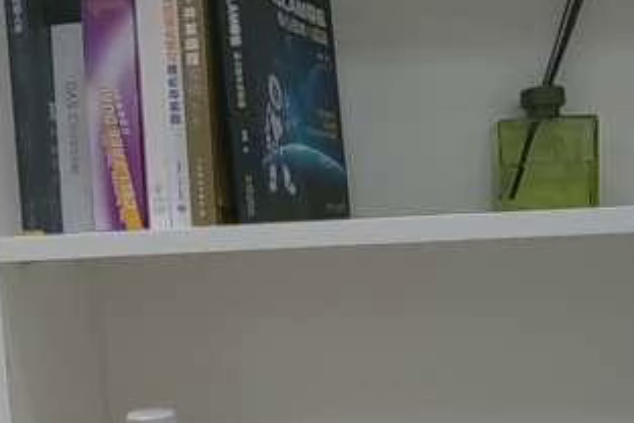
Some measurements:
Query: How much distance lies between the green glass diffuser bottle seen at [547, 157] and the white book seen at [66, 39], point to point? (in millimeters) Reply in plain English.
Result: It's about 441 millimetres.
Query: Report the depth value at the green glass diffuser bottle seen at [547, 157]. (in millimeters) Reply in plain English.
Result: Estimated at 746 millimetres.
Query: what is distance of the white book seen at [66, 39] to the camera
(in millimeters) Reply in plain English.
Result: The white book seen at [66, 39] sits about 641 millimetres away.
